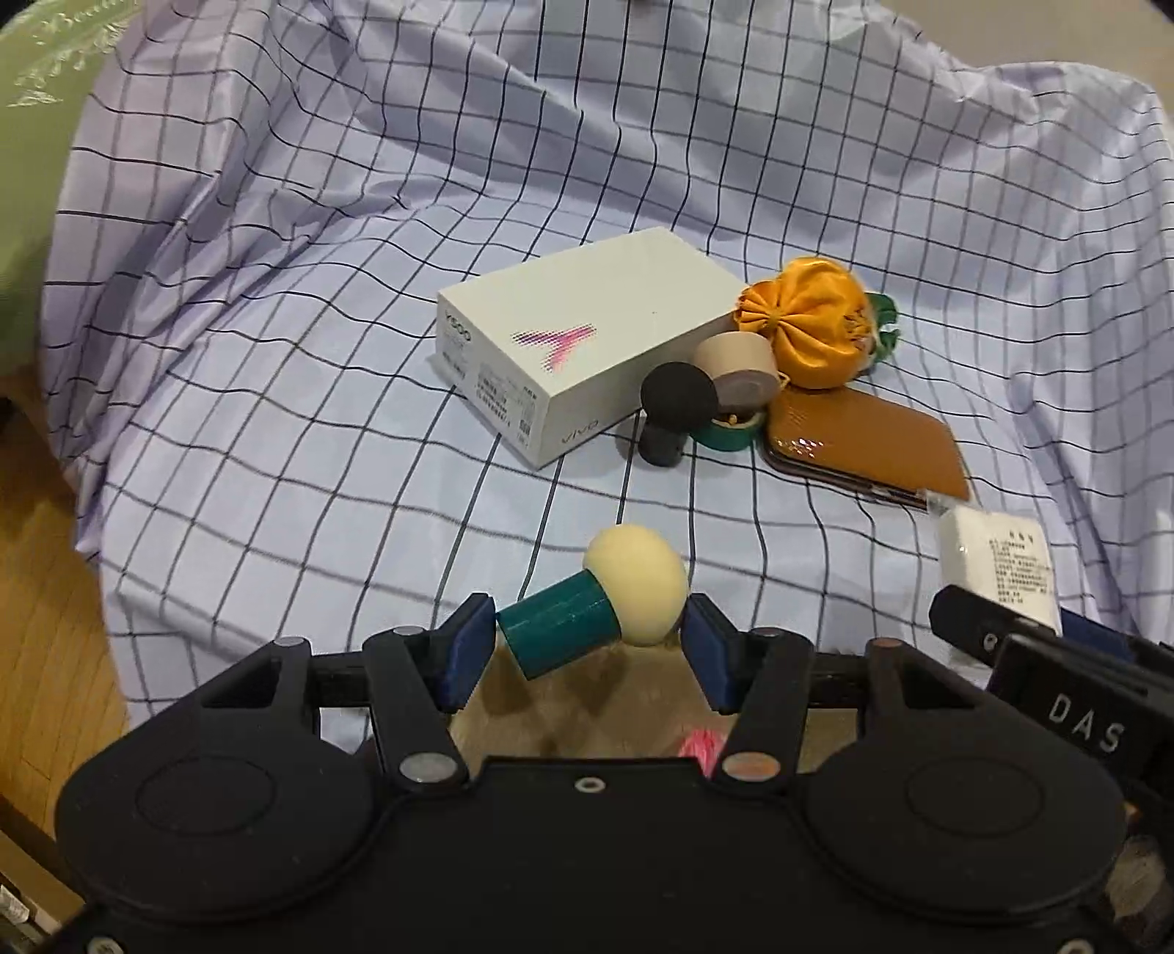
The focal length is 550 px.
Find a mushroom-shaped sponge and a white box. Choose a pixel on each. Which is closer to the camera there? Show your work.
Mushroom-shaped sponge: at (642, 577), depth ≈ 14.5 cm
White box: at (552, 343), depth ≈ 25.0 cm
Compare the depths: 14.5 < 25.0
Answer: mushroom-shaped sponge
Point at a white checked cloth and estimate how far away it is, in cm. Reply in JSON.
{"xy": [283, 173], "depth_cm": 33.4}
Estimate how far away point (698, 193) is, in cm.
42.5
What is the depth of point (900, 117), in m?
0.346
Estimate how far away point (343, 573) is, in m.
0.224
